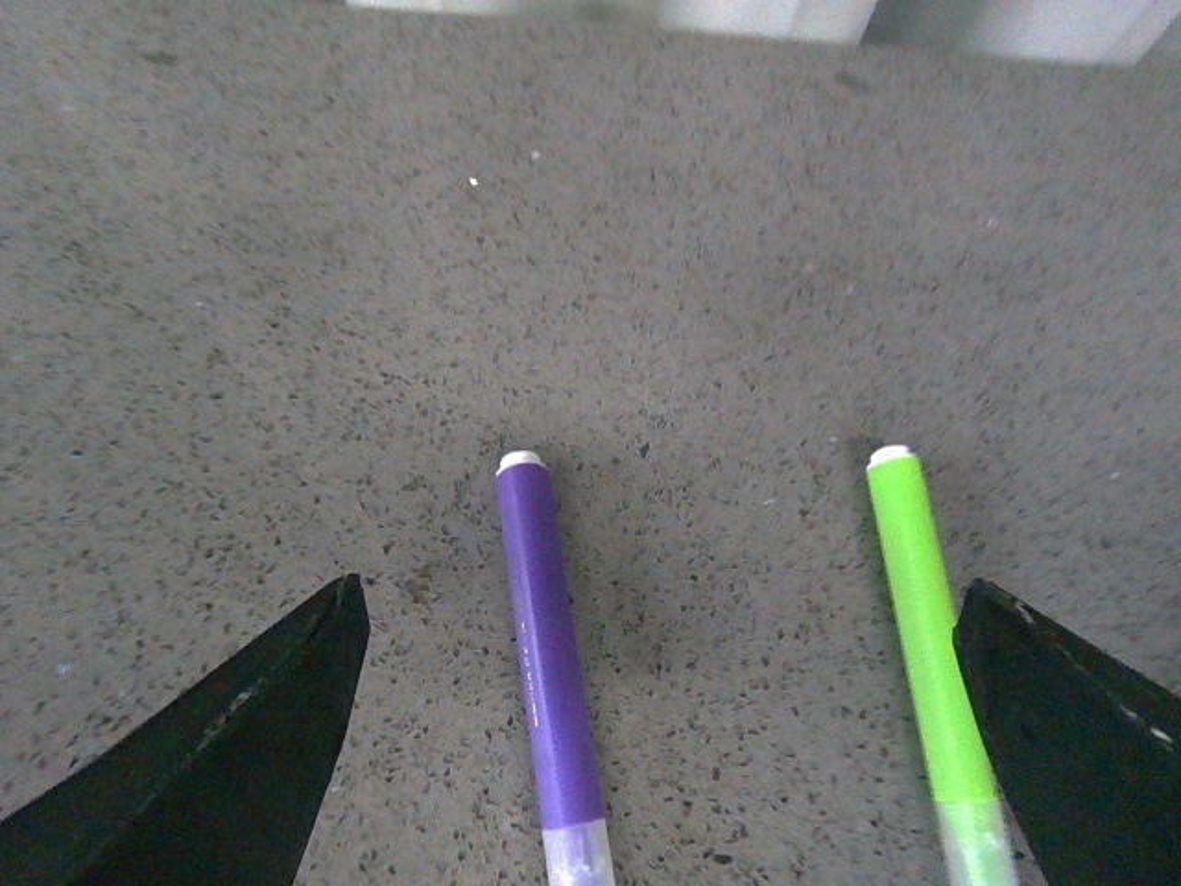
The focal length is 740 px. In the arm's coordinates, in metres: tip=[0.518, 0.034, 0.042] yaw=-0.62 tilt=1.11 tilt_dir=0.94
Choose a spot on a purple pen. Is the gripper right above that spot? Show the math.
Purple pen: at (547, 654)
Going straight down, the gripper lands at: (608, 756)
Offset right in the picture ≈ -0.016 m
Offset up in the picture ≈ 0.021 m
Picture right, in the arm's axes = (cos(yaw), sin(yaw)) = (cos(-0.62), sin(-0.62)) = (0.814, -0.581)
Picture up, in the arm's axes = (-sin(yaw), cos(yaw)) = (0.581, 0.814)
Move = offset right × picture right + offset up × picture up = -0.016 × (0.814, -0.581) + 0.021 × (0.581, 0.814) = (-0.001, 0.026) m
New position = tip + move = (0.518, 0.034) + (-0.001, 0.026) = (0.517, 0.060) m
Distance to move = √((-0.001)² + 0.026²) = 0.026 m
Lined up (within 0.02 m)? 0.026 ≥ 0.02, so no
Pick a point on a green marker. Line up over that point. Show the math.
Green marker: at (925, 580)
Going straight down, the gripper lands at: (608, 756)
Offset right in the picture ≈ 0.087 m
Offset up in the picture ≈ 0.044 m
Picture right, in the arm's axes = (cos(yaw), sin(yaw)) = (cos(-0.62), sin(-0.62)) = (0.814, -0.581)
Picture up, in the arm's axes = (-sin(yaw), cos(yaw)) = (0.581, 0.814)
Move = offset right × picture right + offset up × picture up = 0.087 × (0.814, -0.581) + 0.044 × (0.581, 0.814) = (0.096, -0.015) m
New position = tip + move = (0.518, 0.034) + (0.096, -0.015) = (0.614, 0.019) m
Distance to move = √(0.096² + (-0.015)²) = 0.097 m
Lined up before the move (within 0.02 m)? 0.097 ≥ 0.02, so no
